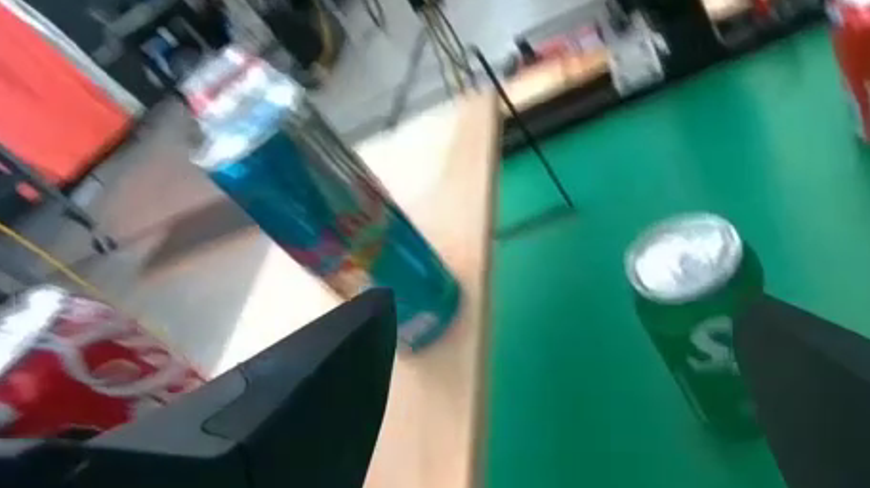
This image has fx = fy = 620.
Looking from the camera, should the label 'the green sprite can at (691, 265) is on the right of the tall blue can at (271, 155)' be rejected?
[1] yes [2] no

2

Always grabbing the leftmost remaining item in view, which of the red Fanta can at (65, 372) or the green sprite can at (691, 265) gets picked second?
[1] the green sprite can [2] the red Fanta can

1

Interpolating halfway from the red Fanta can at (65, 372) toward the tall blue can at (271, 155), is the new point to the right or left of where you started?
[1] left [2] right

2

